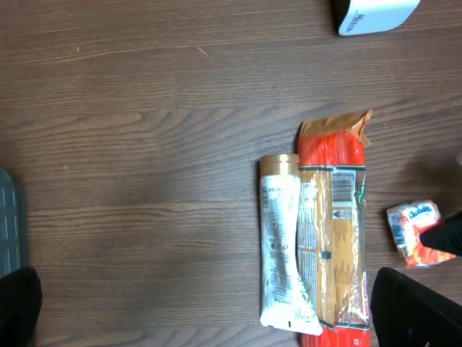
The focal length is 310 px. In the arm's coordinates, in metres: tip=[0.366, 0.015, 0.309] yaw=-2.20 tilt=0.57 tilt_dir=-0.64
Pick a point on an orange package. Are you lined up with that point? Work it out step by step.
Orange package: at (333, 141)
Where the gripper would land: (198, 227)
Error right in the picture ~ 0.159 m
Error up in the picture ~ 0.105 m
Picture right, in the arm's axes = (cos(yaw), sin(yaw)) = (cos(-2.20), sin(-2.20)) = (-0.589, -0.808)
Picture up, in the arm's axes = (-sin(yaw), cos(yaw)) = (0.808, -0.589)
Move = error right * picture right + error up * picture up = 0.159 * (-0.589, -0.808) + 0.105 * (0.808, -0.589) = (-0.009, -0.190) m
Goal = tip + move = (0.366, 0.015) + (-0.009, -0.190) = (0.357, -0.175) m
Length of the move = sqrt((-0.009)**2 + (-0.190)**2) = 0.190 m
Lined up (within 0.02 m)? 0.190 >= 0.02, so no
